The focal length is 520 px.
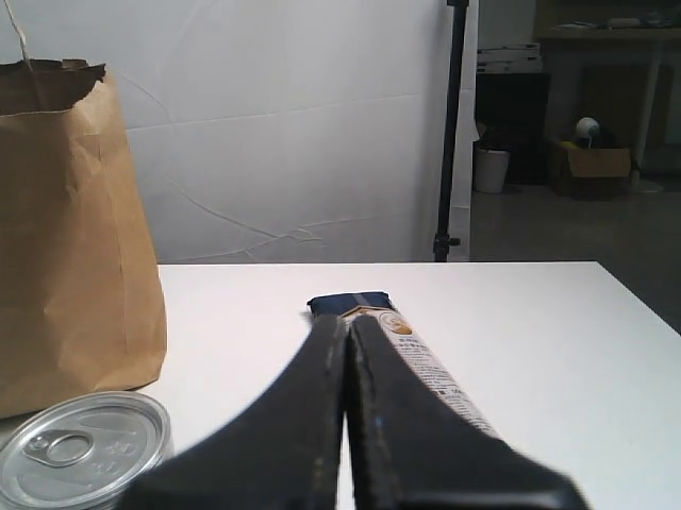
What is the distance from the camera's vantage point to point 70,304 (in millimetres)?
398

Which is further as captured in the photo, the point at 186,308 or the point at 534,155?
the point at 534,155

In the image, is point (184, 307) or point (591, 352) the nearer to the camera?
point (591, 352)

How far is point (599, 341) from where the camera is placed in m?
0.554

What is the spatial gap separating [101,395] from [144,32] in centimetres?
72.2

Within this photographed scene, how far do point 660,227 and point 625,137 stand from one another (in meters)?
0.890

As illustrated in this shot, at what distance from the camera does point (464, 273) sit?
715 mm

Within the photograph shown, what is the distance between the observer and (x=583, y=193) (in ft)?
10.733

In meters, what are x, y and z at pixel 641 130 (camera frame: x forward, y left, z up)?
(3.386, -1.929, 0.665)

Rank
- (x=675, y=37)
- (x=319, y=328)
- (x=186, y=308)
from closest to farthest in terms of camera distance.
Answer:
(x=319, y=328) → (x=186, y=308) → (x=675, y=37)

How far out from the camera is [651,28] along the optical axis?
329.0cm

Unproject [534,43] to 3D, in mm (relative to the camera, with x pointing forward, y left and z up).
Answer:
(3546, -1309, 1282)

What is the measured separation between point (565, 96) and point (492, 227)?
1276mm

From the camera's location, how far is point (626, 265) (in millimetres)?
2351

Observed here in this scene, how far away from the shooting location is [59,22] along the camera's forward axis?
2.735ft

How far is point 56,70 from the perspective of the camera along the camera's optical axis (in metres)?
0.478

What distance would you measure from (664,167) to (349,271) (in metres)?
3.487

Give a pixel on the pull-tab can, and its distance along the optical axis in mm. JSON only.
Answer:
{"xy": [80, 452], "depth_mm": 248}
